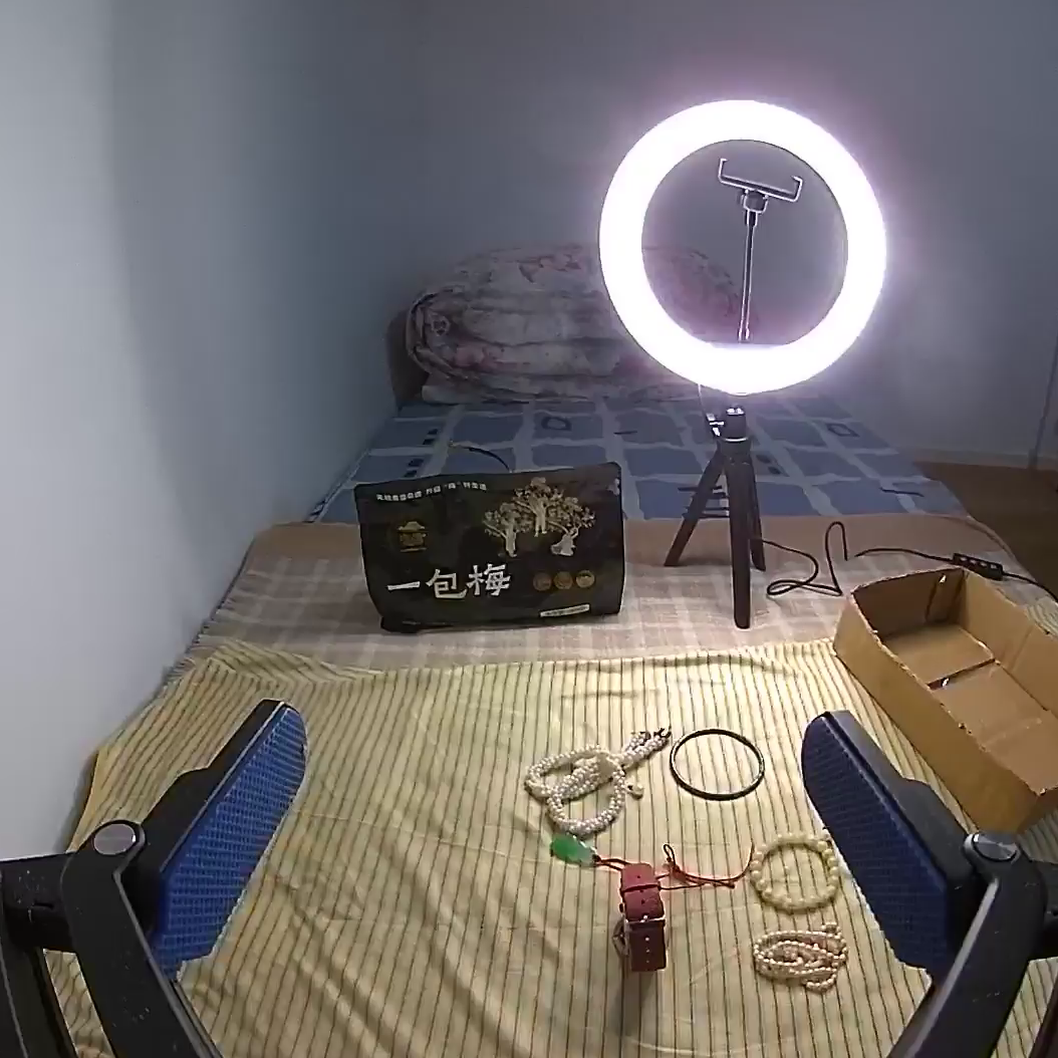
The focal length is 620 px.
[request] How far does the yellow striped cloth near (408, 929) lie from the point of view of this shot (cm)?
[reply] Roughly 30.5 cm.
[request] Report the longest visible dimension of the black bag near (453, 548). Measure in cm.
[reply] Probably 23.8 cm.
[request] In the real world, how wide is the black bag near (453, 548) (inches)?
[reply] Maybe 5.6 in.
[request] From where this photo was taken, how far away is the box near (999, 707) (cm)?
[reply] 42.2 cm.
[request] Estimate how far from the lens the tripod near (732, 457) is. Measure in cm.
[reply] Somewhere near 56.0 cm.
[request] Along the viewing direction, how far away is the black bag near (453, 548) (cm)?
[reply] 55.1 cm from the camera.
